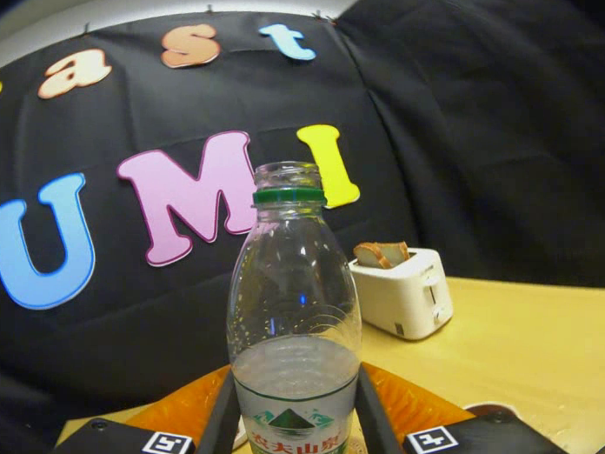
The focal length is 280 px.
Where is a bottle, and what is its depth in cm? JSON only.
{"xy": [295, 320], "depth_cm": 10.6}
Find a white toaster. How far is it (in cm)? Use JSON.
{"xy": [402, 291], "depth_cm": 46.5}
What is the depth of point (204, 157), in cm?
64.1
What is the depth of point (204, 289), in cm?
61.5
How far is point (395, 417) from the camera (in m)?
0.086
